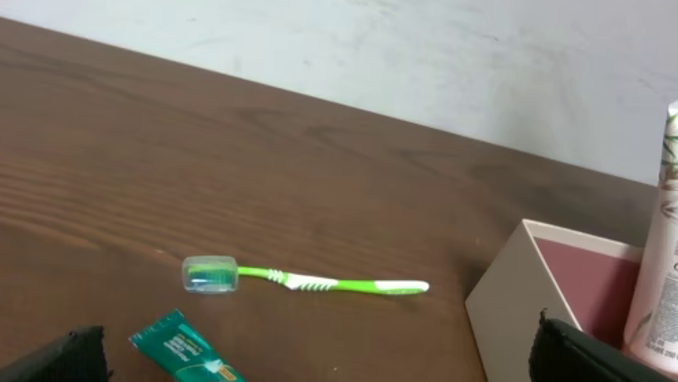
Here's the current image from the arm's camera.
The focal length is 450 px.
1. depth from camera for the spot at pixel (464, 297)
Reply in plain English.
It's about 38.0 centimetres away.
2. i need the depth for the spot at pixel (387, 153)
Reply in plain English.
The camera is 55.0 centimetres from the spot at pixel (387, 153).
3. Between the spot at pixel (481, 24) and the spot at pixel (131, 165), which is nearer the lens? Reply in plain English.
Should be the spot at pixel (131, 165).
